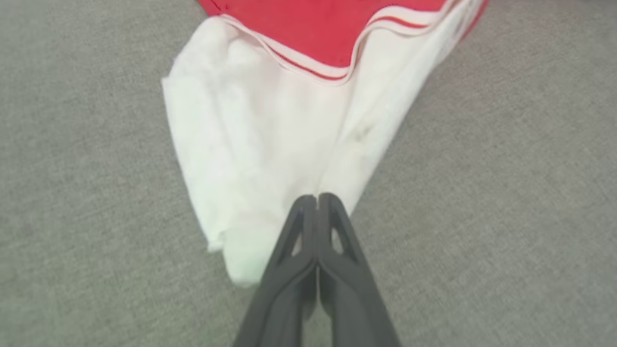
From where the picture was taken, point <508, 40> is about 235 millimetres away.
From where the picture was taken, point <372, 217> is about 163 millimetres away.
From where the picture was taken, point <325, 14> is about 232 millimetres away.
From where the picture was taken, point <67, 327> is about 137 millimetres away.
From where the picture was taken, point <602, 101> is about 209 millimetres away.
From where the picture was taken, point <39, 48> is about 222 millimetres away.
